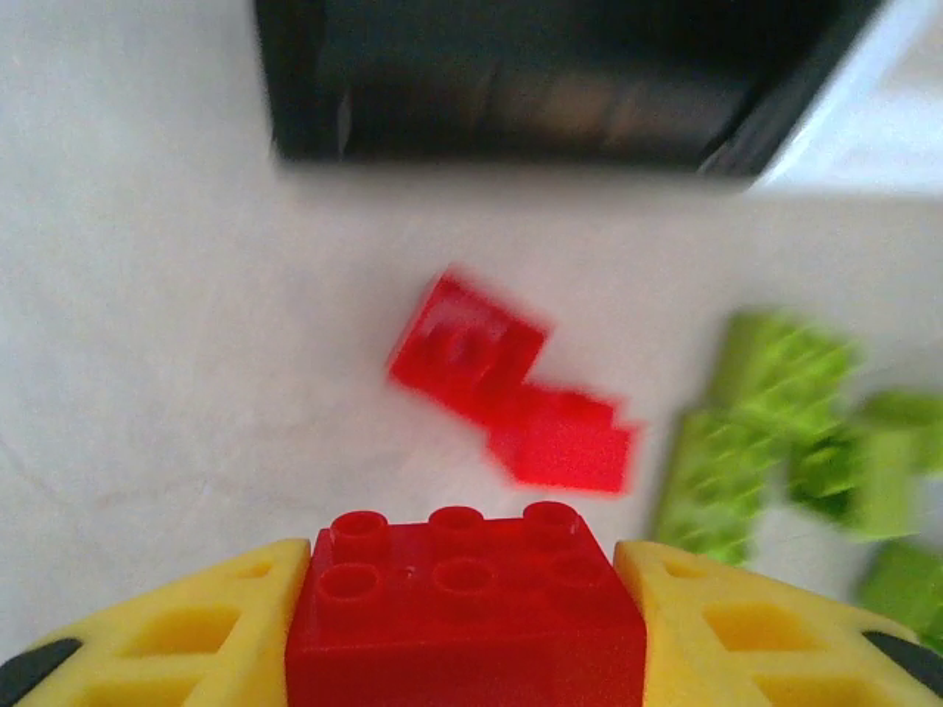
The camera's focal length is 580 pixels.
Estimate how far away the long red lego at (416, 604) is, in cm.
7.8
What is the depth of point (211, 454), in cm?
15.6
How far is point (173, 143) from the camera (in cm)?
14.7
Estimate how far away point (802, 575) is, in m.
0.198
